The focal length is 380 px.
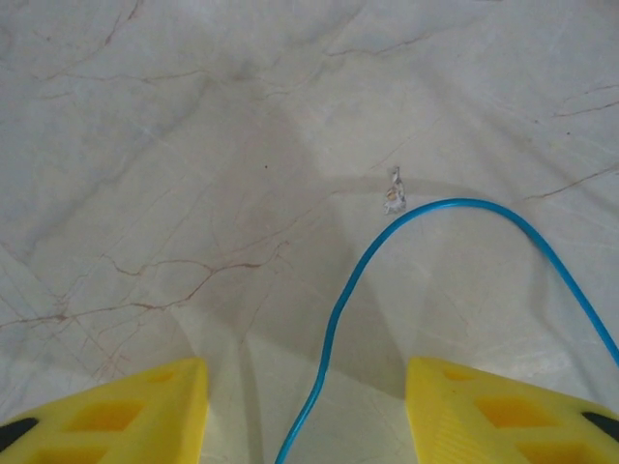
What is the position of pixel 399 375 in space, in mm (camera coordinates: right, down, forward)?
(24, 35, 93)

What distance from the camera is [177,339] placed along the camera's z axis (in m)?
0.094

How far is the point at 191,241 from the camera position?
0.309ft

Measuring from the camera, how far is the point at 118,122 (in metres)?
0.094

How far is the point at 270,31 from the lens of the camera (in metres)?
0.093

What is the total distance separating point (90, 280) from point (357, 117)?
7.8cm

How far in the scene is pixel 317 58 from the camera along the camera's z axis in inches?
3.67

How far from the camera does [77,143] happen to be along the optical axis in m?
0.094

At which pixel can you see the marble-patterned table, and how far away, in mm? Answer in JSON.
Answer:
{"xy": [194, 145], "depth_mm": 94}

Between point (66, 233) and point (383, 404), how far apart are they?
0.295 feet

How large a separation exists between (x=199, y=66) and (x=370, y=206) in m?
0.055

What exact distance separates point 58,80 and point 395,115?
3.33 inches

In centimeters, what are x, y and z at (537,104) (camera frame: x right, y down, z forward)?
(5.7, -3.2, 9.2)

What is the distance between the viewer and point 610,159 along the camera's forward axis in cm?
9.2

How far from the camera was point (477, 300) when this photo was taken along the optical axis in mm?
93

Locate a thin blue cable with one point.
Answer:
[338,303]
